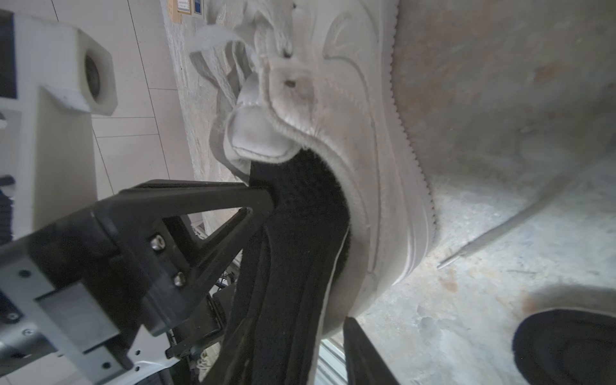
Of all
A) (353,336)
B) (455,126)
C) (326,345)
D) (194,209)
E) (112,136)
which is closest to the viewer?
(353,336)

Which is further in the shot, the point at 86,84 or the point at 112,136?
the point at 112,136

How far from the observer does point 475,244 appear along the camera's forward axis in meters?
0.14

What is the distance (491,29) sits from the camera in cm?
11.2

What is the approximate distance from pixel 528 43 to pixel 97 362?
9.78 inches

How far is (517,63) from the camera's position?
10.9 cm

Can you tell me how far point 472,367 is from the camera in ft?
0.52

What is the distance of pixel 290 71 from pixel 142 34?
0.63 meters

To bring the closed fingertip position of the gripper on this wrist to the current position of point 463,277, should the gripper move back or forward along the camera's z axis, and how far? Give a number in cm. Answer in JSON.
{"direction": "forward", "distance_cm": 5.4}

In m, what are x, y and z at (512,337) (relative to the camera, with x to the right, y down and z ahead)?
(0.136, 0.078, 0.136)

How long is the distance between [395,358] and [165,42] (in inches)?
28.54

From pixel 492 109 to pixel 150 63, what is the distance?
2.192 feet

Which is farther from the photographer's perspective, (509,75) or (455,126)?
(455,126)

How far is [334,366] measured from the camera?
0.947ft

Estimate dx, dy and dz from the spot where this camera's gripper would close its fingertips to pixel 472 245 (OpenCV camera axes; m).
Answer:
(0.113, -0.026, 0.046)

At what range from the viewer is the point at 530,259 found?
12.2cm

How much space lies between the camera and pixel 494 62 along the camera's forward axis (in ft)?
0.38

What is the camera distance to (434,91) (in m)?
0.14

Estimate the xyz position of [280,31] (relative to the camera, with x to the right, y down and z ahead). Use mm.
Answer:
(-7, -66, 88)

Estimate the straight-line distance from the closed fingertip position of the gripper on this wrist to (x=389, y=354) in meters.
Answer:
0.17

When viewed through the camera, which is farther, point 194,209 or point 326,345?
point 326,345

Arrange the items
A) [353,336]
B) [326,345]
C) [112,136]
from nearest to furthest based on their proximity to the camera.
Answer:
[353,336] → [326,345] → [112,136]

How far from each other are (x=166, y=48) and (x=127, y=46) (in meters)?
0.08

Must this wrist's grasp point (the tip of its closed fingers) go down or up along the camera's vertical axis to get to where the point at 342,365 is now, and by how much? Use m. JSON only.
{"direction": "down", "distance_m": 0.141}

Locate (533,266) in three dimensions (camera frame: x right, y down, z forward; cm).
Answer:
(13.3, 3.2, 12.1)

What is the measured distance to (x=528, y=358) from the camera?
12.6cm

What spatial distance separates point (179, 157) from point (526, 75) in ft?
2.21
